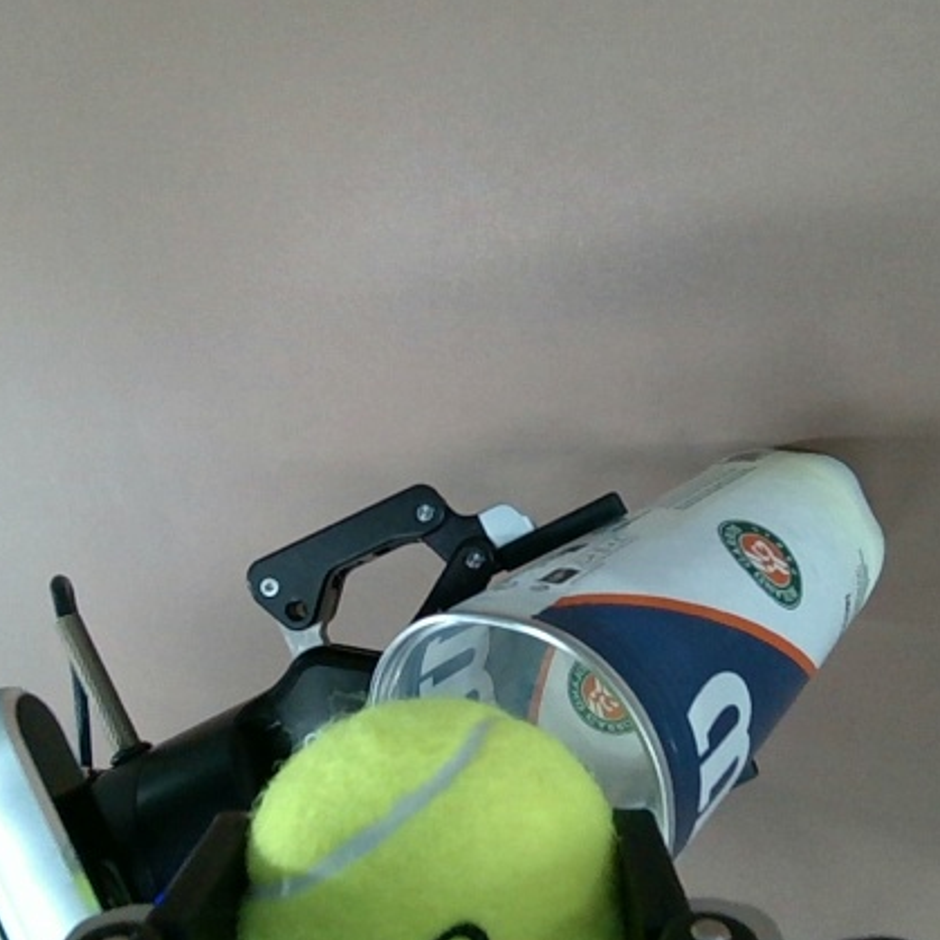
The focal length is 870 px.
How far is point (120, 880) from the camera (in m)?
0.206
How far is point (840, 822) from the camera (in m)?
0.385
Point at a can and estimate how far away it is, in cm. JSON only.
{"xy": [662, 638], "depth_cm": 19.1}
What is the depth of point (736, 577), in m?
0.222
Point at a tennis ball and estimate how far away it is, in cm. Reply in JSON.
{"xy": [429, 923], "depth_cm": 11.6}
